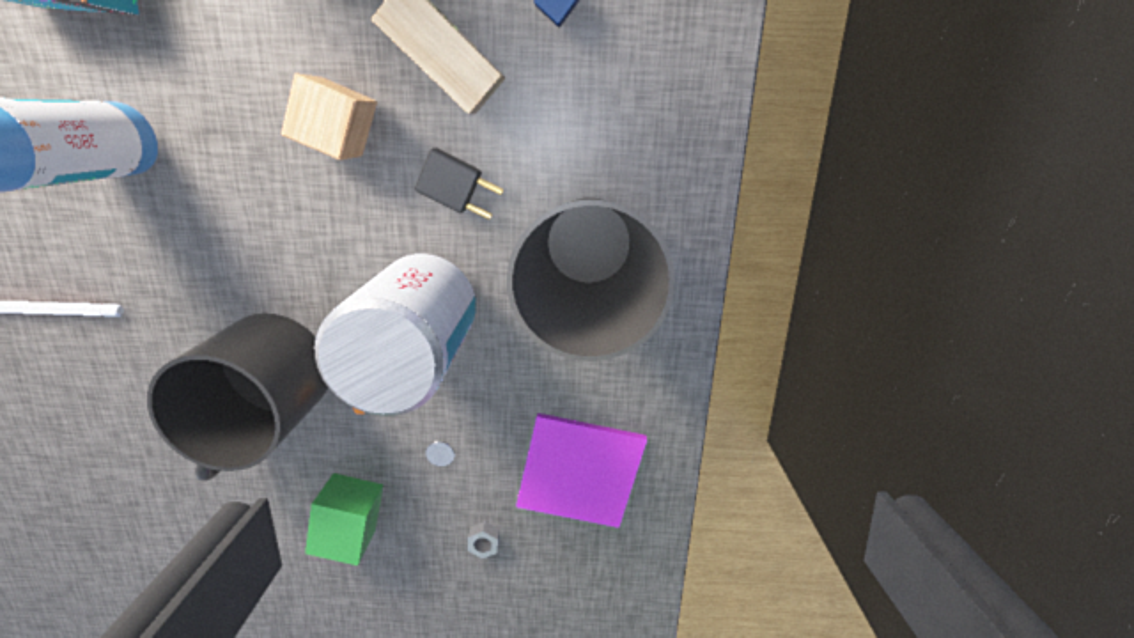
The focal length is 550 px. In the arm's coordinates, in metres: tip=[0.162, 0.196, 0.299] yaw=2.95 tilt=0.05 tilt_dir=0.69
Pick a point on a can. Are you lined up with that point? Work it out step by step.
Can: at (397, 335)
Where the gripper would land: (581, 214)
Error right in the image ≈ -0.101 m
Error up in the image ≈ -0.049 m
Image right, in the arm's axes = (cos(yaw), sin(yaw)) = (cos(2.95), sin(2.95)) = (-0.982, 0.190)
Image up, in the arm's axes = (-sin(yaw), cos(yaw)) = (-0.190, -0.982)
Move = error right × image right + error up × image up = -0.101 × (-0.982, 0.190) + (-0.049) × (-0.190, -0.982) = (0.108, 0.029) m
New position = tip + move = (0.162, 0.196) + (0.108, 0.029) = (0.270, 0.225) m
Length of the move = √(0.108² + 0.029²) = 0.112 m
Lined up (within 0.02 m)? 0.112 ≥ 0.02, so no
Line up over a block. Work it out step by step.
Block: at (440, 50)
Where the gripper would land: (581, 214)
Error right in the image ≈ -0.085 m
Error up in the image ≈ 0.103 m
Image right, in the arm's axes = (cos(yaw), sin(yaw)) = (cos(2.95), sin(2.95)) = (-0.982, 0.190)
Image up, in the arm's axes = (-sin(yaw), cos(yaw)) = (-0.190, -0.982)
Move = error right × image right + error up × image up = -0.085 × (-0.982, 0.190) + 0.103 × (-0.190, -0.982) = (0.064, -0.117) m
New position = tip + move = (0.162, 0.196) + (0.064, -0.117) = (0.226, 0.079) m
Length of the move = √(0.064² + (-0.117)²) = 0.133 m
Already lined up (within 0.02 m)? 0.133 ≥ 0.02, so no
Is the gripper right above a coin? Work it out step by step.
Coin: at (440, 452)
Where the gripper would land: (581, 214)
Error right in the image ≈ -0.117 m
Error up in the image ≈ -0.198 m
Image right, in the arm's axes = (cos(yaw), sin(yaw)) = (cos(2.95), sin(2.95)) = (-0.982, 0.190)
Image up, in the arm's axes = (-sin(yaw), cos(yaw)) = (-0.190, -0.982)
Move = error right × image right + error up × image up = -0.117 × (-0.982, 0.190) + (-0.198) × (-0.190, -0.982) = (0.153, 0.172) m
New position = tip + move = (0.162, 0.196) + (0.153, 0.172) = (0.315, 0.368) m
Length of the move = √(0.153² + 0.172²) = 0.230 m
Lined up (within 0.02 m)? 0.230 ≥ 0.02, so no
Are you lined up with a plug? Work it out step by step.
Plug: at (452, 181)
Where the gripper would land: (581, 214)
Error right in the image ≈ -0.086 m
Error up in the image ≈ 0.024 m
Image right, in the arm's axes = (cos(yaw), sin(yaw)) = (cos(2.95), sin(2.95)) = (-0.982, 0.190)
Image up, in the arm's axes = (-sin(yaw), cos(yaw)) = (-0.190, -0.982)
Move = error right × image right + error up × image up = -0.086 × (-0.982, 0.190) + 0.024 × (-0.190, -0.982) = (0.080, -0.040) m
New position = tip + move = (0.162, 0.196) + (0.080, -0.040) = (0.242, 0.156) m
Length of the move = √(0.080² + (-0.040)²) = 0.089 m
Lined up (within 0.02 m)? 0.089 ≥ 0.02, so no
